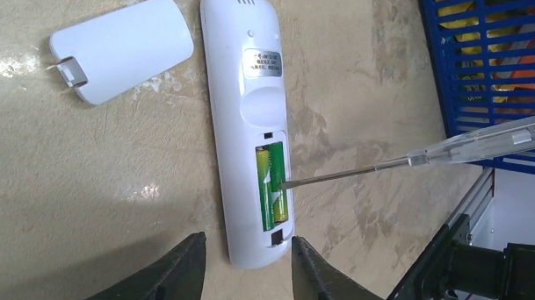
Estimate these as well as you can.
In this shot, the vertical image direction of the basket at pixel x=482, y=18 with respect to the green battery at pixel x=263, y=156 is up.
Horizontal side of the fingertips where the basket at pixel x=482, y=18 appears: right
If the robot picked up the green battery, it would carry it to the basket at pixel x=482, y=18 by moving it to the right in the frame.
